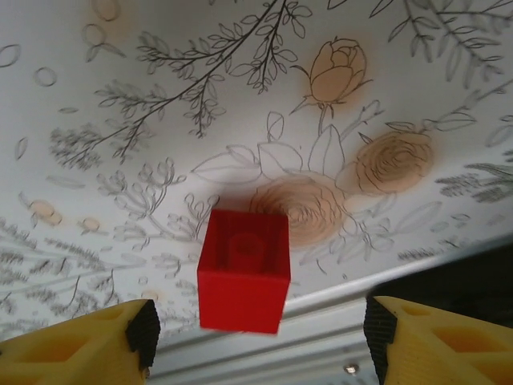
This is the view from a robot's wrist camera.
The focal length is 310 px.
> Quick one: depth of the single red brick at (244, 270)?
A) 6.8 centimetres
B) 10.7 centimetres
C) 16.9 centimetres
B
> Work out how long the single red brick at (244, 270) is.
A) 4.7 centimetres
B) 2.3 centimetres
A
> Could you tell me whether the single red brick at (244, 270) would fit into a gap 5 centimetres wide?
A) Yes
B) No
A
